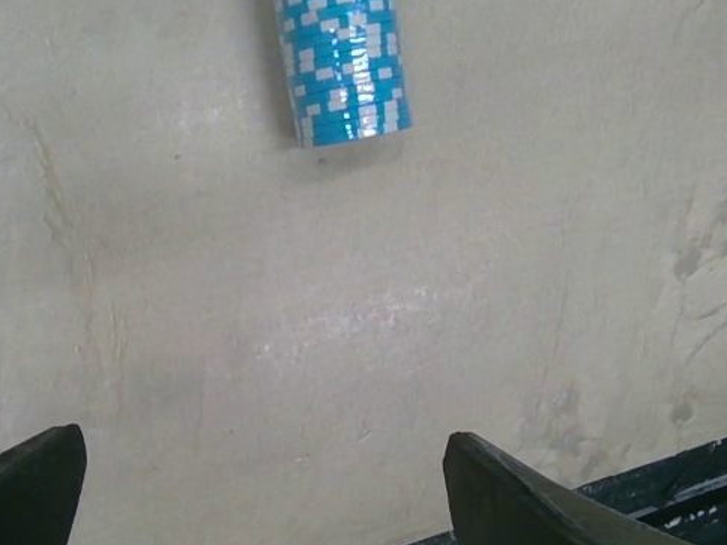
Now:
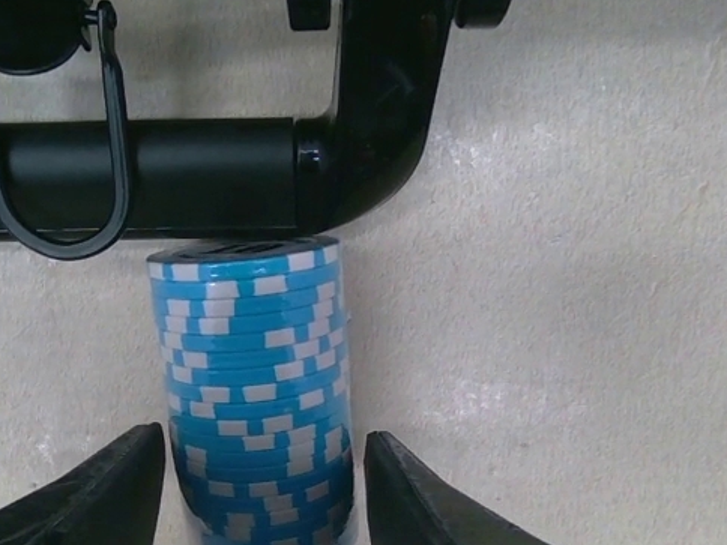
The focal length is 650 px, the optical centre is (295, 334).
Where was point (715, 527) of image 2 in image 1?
[608, 125]
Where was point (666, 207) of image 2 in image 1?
out of view
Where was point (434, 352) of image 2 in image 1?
[434, 16]
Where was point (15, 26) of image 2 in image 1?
out of view
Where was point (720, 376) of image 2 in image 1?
[597, 16]
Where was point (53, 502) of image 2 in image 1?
on the gripper
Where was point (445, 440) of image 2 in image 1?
[447, 81]
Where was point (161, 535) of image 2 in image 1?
[271, 183]
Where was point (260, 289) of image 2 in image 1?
out of view
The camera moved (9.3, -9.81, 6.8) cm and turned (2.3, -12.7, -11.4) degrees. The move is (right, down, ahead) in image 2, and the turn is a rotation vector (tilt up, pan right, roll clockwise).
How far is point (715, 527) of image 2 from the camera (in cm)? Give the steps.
In image 1: (608, 125)
Lens distortion: small
Without the rotation = (608, 125) rotated by (-2.3, 12.7, 11.4) degrees = (845, 214)
Parallax in y = 214 − 527 = -313 px
Pixels from centre = 214 − 334 = -120 px
Depth = (focal length × move down − pixels from centre × move ahead) / parallax = (650 × (-9.81) − (-120) × 6.8) / (-313) = (-6376.5 − (-816)) / (-313) = -5560.5 / (-313) = 17.8 cm
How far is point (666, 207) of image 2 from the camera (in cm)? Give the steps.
In image 1: out of view, so can't triangulate
Depth by eye ≈ 15.1 cm
